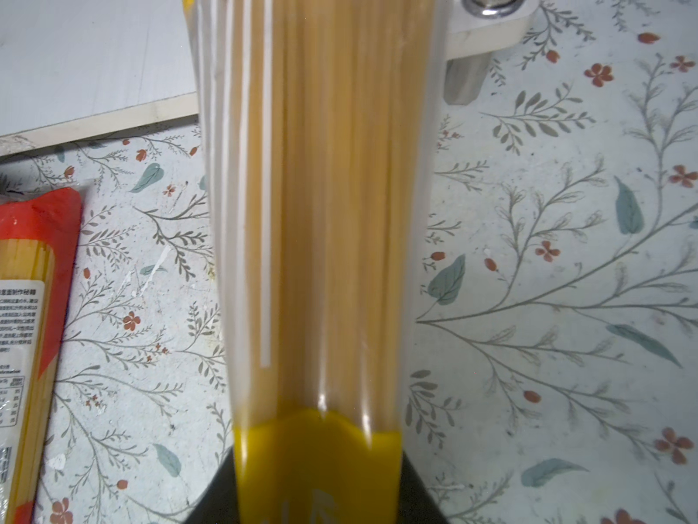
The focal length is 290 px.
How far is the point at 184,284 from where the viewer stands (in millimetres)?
209

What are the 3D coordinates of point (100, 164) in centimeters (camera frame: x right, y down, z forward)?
(-22.8, -8.4, 24.4)

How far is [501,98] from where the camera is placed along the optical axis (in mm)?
218

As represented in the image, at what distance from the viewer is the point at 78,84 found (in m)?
0.181

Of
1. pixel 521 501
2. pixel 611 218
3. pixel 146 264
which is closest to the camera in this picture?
pixel 521 501

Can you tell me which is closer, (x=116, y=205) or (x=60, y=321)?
(x=60, y=321)

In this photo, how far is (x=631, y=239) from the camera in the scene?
0.189 m

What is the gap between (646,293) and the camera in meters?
0.182

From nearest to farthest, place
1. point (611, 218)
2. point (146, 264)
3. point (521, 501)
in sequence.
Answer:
point (521, 501) → point (611, 218) → point (146, 264)

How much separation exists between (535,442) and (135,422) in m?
0.246

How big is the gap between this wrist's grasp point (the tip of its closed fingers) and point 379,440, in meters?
0.043

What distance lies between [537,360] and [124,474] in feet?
0.874

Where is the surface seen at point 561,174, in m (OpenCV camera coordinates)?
(0.134, -0.052, 0.202)

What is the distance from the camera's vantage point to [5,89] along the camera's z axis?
18.9cm

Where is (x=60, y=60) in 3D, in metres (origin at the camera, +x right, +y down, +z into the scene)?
(-0.210, -0.138, 0.189)

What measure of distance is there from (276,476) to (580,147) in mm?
244

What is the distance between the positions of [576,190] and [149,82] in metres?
0.278

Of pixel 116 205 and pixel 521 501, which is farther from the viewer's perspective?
pixel 116 205

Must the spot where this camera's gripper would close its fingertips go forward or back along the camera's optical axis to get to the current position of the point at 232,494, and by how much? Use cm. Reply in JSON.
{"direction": "back", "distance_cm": 3.5}

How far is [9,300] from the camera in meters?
0.184

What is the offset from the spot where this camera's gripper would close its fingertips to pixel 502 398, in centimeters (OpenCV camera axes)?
(9.6, 2.3, 8.1)

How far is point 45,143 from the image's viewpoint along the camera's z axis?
0.615 ft

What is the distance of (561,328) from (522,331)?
0.066 ft

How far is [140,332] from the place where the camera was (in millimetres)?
203

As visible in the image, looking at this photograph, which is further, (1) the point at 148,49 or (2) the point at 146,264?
(2) the point at 146,264

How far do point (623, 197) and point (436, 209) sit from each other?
10.7 cm

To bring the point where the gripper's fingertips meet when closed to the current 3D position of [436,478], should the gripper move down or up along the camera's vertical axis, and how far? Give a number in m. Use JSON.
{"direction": "down", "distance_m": 0.063}
